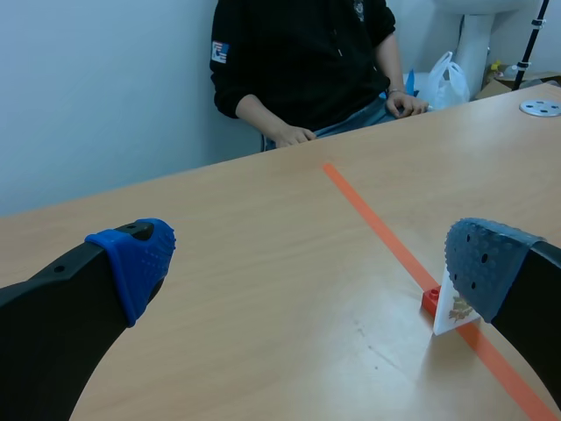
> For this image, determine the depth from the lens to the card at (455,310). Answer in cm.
32.3
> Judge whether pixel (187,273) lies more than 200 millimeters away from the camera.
yes
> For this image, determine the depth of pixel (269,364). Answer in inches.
12.9
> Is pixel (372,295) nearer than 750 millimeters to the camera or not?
yes
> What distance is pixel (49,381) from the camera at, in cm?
6.6
